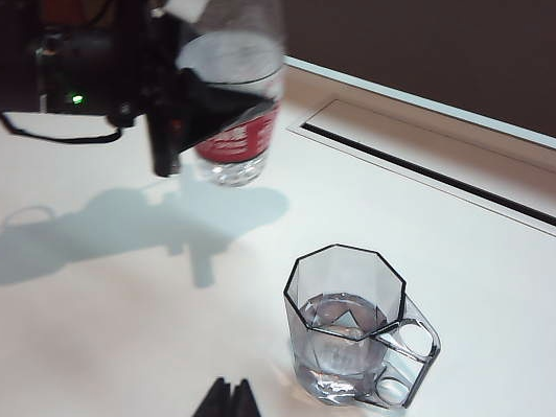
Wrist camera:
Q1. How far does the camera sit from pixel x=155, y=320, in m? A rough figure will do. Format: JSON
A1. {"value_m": 0.43}

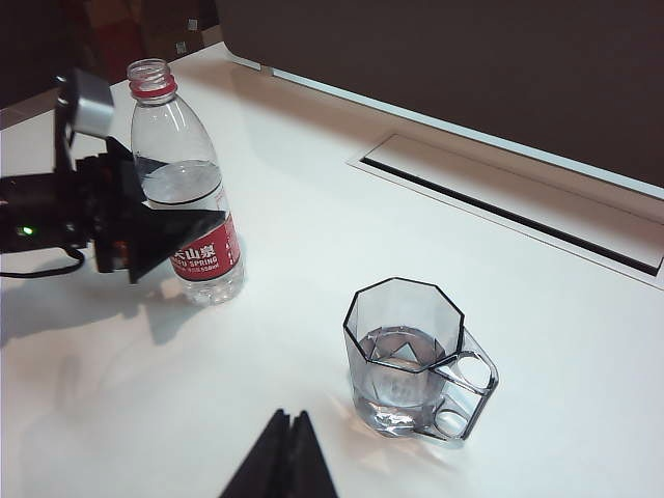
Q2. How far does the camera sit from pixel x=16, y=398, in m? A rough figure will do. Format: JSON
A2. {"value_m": 0.40}

